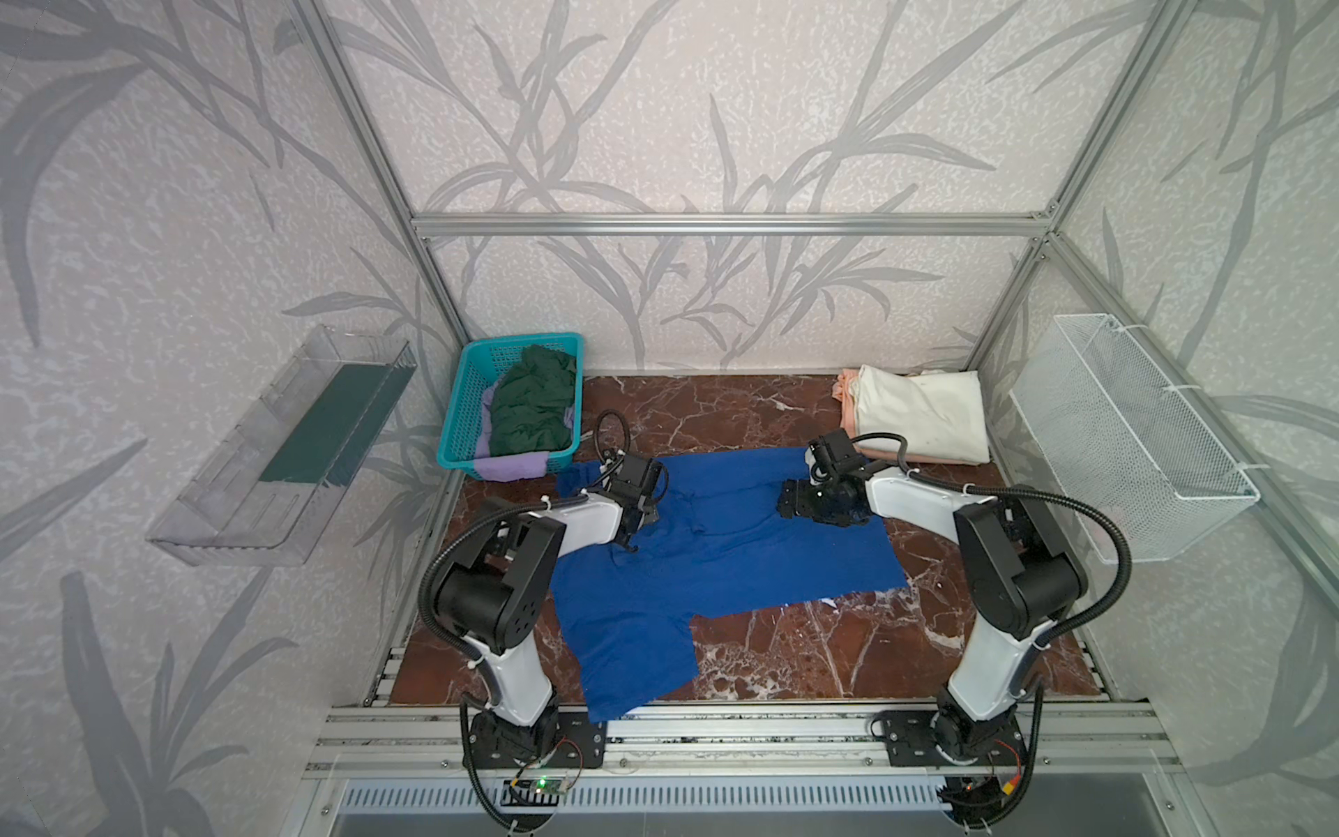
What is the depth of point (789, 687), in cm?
80.3
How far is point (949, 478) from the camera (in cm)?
105.8
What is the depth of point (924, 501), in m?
0.610
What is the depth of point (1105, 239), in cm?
88.0
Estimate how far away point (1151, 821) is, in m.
0.703
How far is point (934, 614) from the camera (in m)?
0.878
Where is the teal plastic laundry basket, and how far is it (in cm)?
(480, 361), 117.7 cm
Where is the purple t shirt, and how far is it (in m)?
(505, 468), 0.943 m
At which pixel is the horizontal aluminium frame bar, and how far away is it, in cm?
(996, 224), 96.6 cm
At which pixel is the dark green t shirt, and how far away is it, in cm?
(531, 402), 108.7 cm
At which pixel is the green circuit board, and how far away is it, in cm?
(520, 792), 73.7 cm
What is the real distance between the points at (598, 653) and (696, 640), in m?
0.158
